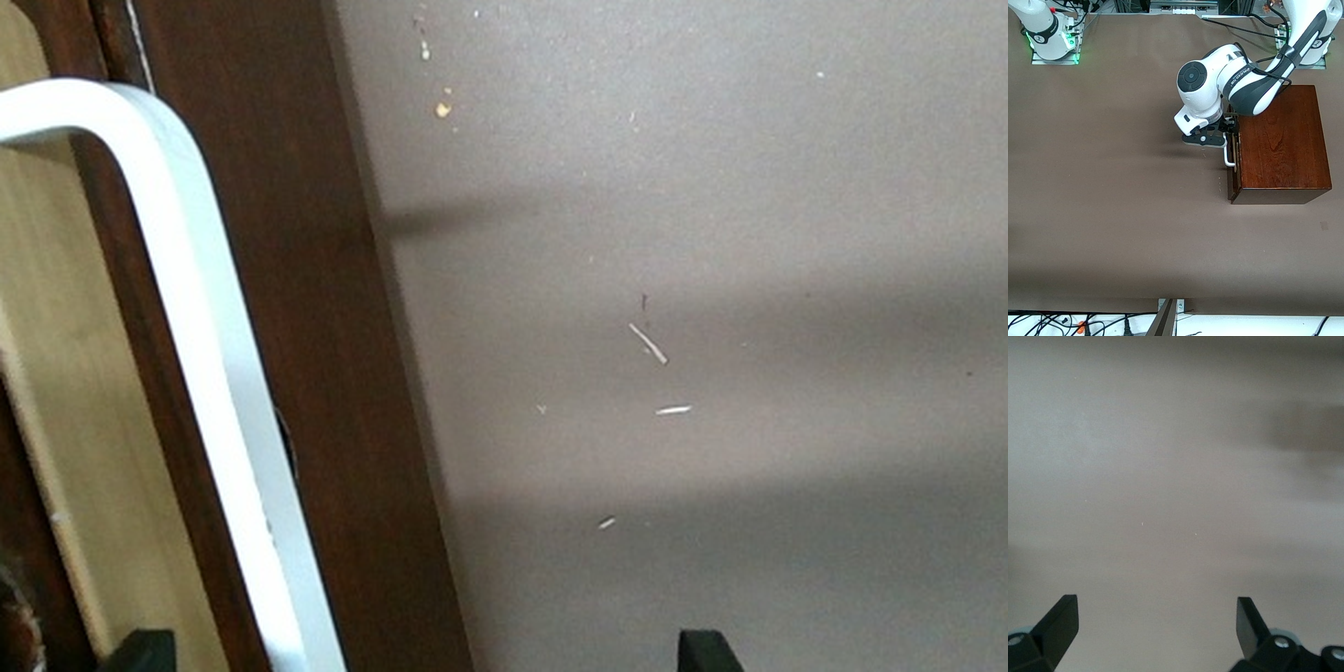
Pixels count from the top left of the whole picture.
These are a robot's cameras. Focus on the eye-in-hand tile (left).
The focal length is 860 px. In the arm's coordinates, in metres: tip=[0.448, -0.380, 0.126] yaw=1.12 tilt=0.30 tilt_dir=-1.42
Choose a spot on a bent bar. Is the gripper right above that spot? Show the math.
Bent bar: pixel (214, 388)
Spot straight below the gripper: (550, 413)
Gap right in the image ≈ -0.028 m
Gap up in the image ≈ 0.058 m
Image right, in the arm's axes = (cos(yaw), sin(yaw)) = (cos(1.12), sin(1.12)) = (0.436, 0.900)
Image up, in the arm's axes = (-sin(yaw), cos(yaw)) = (-0.900, 0.436)
Move = gap right × image right + gap up × image up = -0.028 × (0.436, 0.900) + 0.058 × (-0.900, 0.436) = (-0.064, 0.000) m
New position = tip + move = (0.448, -0.380) + (-0.064, 0.000) = (0.384, -0.380) m
Distance to move = √((-0.064)² + 0.000²) = 0.064 m
Lined up (within 0.02 m)? 0.064 ≥ 0.02, so no
